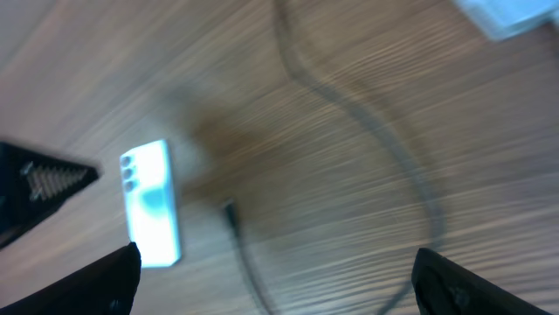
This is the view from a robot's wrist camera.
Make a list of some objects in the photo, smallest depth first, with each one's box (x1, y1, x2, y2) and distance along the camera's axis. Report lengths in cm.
1. black cable: [228, 0, 445, 315]; 27.8 cm
2. black cable: [224, 199, 276, 315]; 28.2 cm
3. light blue plastic object: [121, 140, 181, 268]; 35.6 cm

